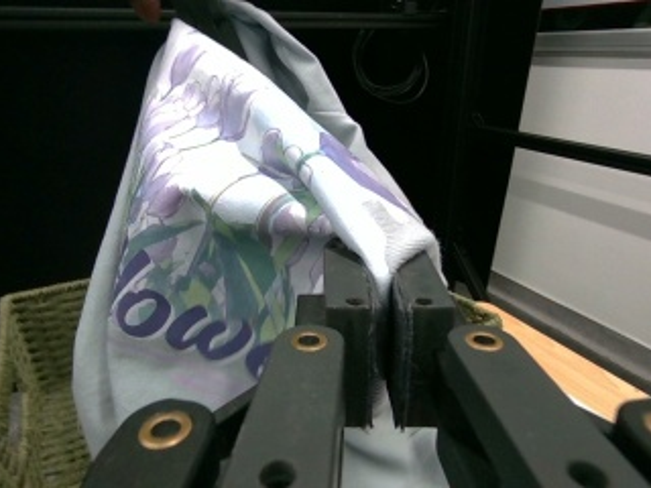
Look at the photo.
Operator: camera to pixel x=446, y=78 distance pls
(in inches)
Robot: 58.0in
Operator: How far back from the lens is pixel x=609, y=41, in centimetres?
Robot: 127.7cm
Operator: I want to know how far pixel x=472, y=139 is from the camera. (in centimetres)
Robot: 150.9cm
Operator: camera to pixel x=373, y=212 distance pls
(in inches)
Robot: 4.1in
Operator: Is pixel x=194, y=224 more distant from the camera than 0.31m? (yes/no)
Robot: no
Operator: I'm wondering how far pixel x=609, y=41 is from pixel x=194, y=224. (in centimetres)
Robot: 156.1cm
